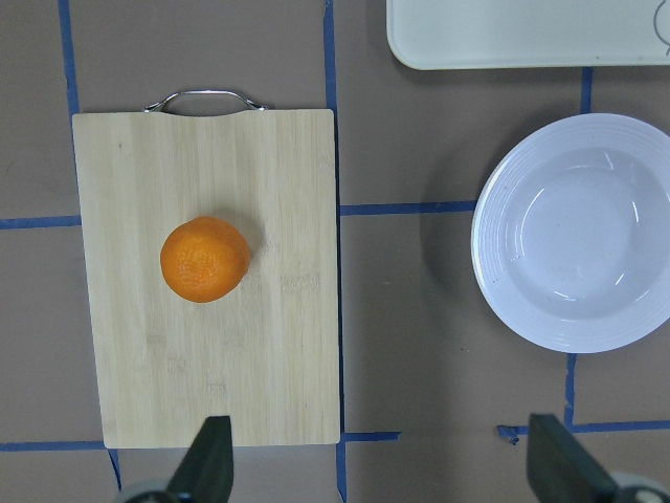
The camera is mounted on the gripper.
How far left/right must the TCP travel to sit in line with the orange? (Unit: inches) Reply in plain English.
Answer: Seen from the wrist camera, the orange is offset from the fingertips by 4.9 inches to the left.
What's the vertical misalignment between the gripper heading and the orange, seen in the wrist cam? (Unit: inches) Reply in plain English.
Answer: In the tool frame, the up-or-down offset from the tool line to the orange is 1.1 inches up.
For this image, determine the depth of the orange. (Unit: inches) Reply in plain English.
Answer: The distance between the lens and the orange is 15.8 inches.
